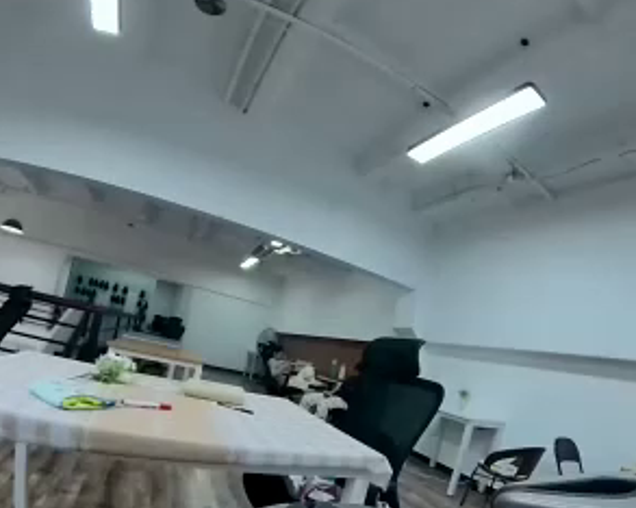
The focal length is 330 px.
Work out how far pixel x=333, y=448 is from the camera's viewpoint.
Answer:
821 mm.
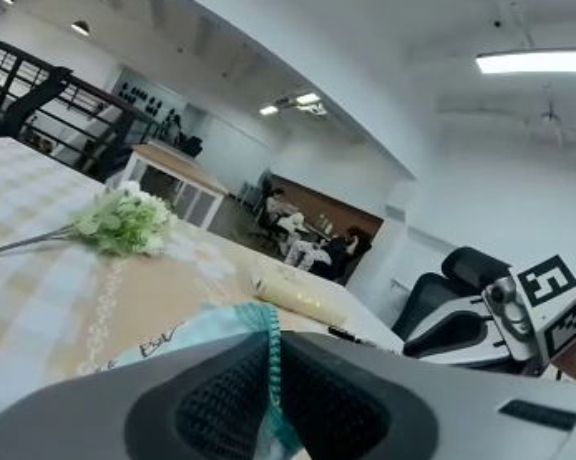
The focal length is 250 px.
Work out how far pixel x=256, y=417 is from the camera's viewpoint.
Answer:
93 mm.
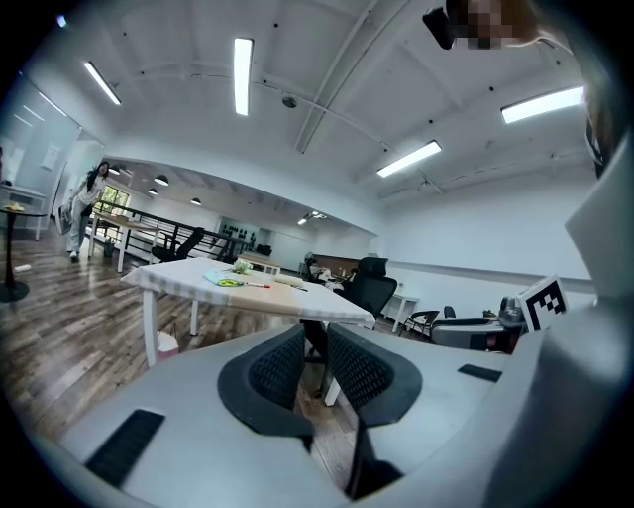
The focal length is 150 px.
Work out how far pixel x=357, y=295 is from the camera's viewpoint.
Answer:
1504 mm.
